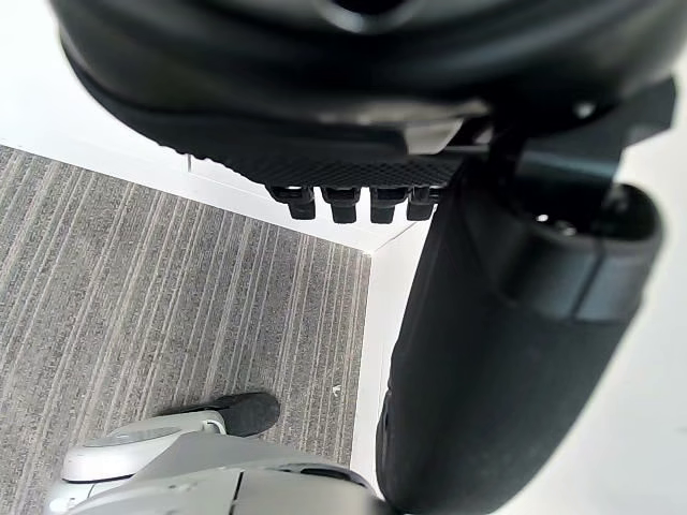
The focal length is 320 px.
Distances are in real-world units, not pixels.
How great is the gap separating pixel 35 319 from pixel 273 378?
1.226 ft

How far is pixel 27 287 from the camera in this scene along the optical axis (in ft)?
1.611

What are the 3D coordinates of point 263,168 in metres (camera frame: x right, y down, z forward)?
(-0.020, -0.022, 0.069)

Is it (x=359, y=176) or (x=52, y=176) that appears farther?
(x=52, y=176)

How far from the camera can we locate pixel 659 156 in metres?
0.258

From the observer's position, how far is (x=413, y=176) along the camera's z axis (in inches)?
2.63

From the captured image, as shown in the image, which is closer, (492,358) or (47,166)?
(492,358)

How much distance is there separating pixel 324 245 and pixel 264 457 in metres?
0.571

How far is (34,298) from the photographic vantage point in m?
0.491

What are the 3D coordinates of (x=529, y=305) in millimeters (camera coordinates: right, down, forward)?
(26, 5, 47)

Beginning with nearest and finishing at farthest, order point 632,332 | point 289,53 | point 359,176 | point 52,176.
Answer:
point 289,53, point 359,176, point 632,332, point 52,176

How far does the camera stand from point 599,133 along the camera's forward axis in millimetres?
47

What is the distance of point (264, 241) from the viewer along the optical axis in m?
0.664

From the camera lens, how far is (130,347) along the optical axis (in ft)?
1.719

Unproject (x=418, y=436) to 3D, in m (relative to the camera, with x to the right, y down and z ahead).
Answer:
(0.013, 0.034, 0.068)

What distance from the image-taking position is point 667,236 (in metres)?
0.241

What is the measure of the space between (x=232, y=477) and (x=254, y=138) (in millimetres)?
126

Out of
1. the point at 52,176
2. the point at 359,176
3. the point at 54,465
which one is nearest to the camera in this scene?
the point at 359,176

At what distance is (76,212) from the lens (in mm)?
543

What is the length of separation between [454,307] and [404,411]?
29 mm

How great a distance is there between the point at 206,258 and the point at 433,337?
62.3 centimetres

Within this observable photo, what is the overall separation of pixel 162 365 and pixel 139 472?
1.420 feet
